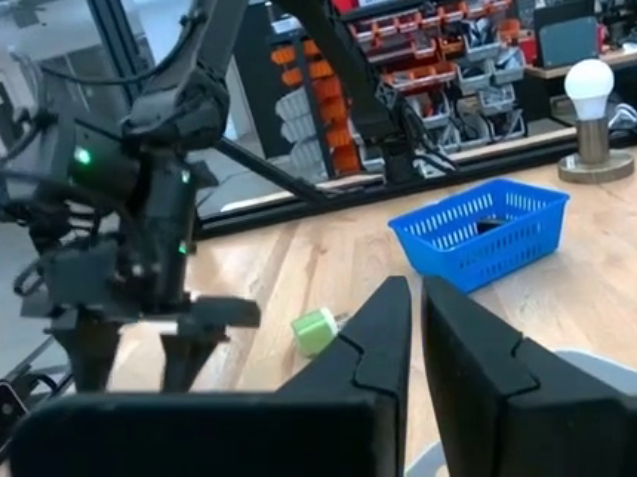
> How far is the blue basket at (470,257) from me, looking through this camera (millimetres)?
approximately 432 mm
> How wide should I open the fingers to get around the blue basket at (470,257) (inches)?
approximately 6.4 in
